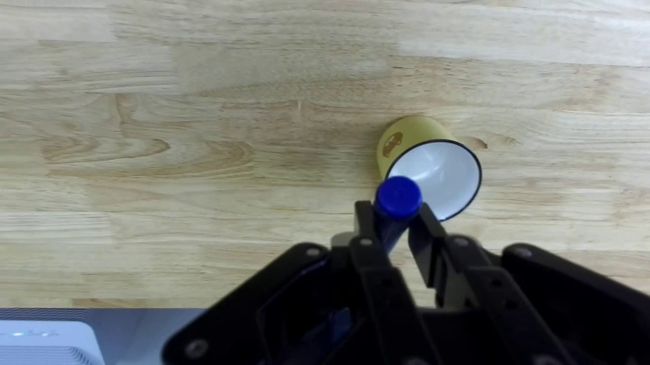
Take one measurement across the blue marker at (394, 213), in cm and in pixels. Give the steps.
Actual span ~ 1.6 cm
Endpoints: (374, 199), (409, 223)
Span in the image = sqrt((409 - 374)**2 + (223 - 199)**2) = 42 px
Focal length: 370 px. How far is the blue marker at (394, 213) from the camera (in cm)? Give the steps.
Depth = focal length * actual span / span in the image = 370 * 1.6 / 42 = 14.1 cm
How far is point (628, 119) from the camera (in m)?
0.435
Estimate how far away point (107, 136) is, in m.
0.418
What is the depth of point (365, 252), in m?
0.122
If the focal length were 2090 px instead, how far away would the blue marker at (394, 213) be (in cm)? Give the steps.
Depth = focal length * actual span / span in the image = 2090 * 1.6 / 42 = 79.6 cm
